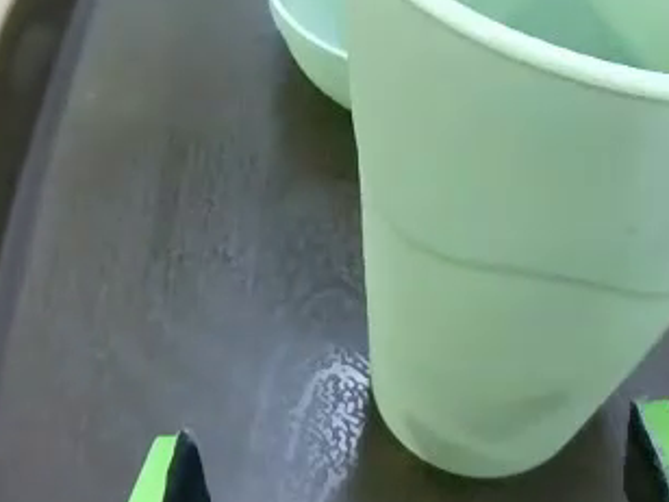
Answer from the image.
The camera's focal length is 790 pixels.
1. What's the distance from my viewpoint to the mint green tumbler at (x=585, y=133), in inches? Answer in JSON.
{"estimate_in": 3.4}
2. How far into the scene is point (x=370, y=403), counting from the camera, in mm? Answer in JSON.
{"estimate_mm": 232}
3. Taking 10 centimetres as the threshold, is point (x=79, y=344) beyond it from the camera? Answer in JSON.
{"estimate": true}
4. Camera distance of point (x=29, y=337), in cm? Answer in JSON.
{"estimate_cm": 24.4}
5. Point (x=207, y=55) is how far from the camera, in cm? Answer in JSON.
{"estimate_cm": 31.9}
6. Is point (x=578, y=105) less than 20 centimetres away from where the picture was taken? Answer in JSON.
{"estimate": true}
